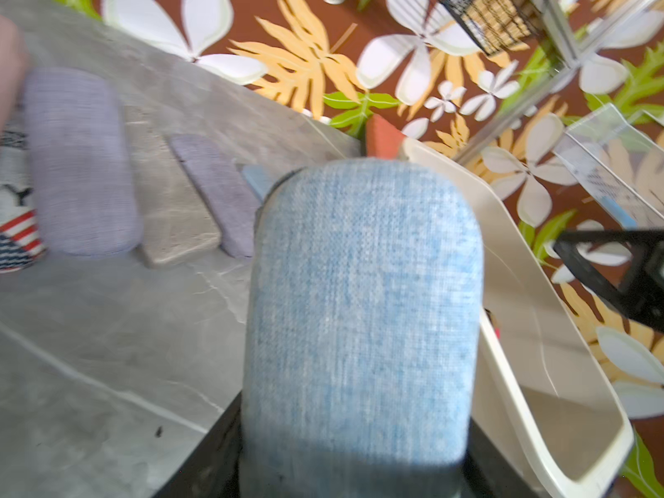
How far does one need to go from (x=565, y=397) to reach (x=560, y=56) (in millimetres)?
704

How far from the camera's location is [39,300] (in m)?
0.211

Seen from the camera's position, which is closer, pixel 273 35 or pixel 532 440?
pixel 532 440

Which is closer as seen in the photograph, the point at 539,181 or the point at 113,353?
the point at 113,353

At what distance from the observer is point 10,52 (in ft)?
0.693

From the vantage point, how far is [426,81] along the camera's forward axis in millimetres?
612

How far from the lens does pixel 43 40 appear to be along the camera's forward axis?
0.318 meters

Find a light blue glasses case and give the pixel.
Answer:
(360, 310)

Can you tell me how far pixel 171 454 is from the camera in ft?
0.688

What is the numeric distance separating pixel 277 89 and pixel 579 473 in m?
0.633

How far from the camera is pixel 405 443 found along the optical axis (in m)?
0.057

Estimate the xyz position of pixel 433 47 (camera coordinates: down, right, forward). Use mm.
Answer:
(-382, 206, 551)

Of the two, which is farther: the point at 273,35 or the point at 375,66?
the point at 375,66

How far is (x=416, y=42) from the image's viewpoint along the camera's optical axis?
1.754ft

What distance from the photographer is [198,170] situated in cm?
30.6

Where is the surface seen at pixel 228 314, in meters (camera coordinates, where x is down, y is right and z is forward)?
(0.061, -0.102, 0.283)

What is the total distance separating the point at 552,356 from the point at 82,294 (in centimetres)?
48.9

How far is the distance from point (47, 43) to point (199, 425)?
16.32 inches
